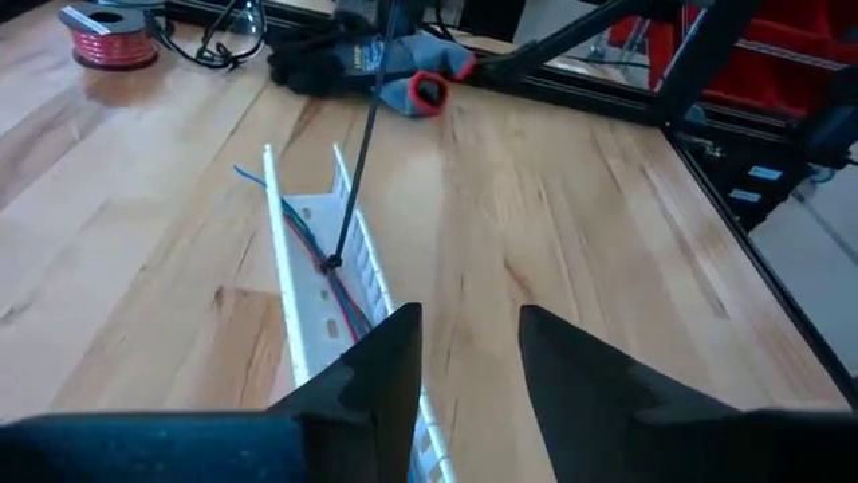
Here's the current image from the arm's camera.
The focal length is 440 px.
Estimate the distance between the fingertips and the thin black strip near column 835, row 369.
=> About 15.0 inches.
